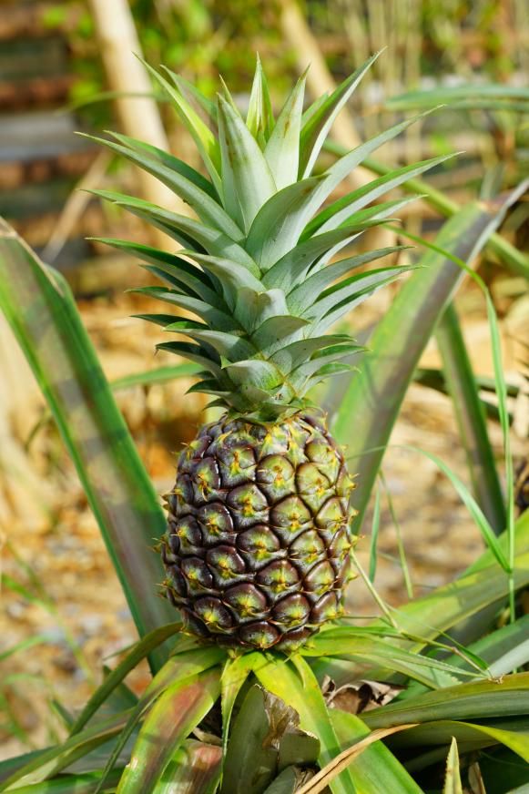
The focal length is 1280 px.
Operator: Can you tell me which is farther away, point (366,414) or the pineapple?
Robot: Point (366,414)
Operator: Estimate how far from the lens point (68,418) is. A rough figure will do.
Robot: 91 cm
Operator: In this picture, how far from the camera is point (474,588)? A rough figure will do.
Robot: 86 cm
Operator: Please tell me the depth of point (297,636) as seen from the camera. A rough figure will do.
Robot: 79 cm
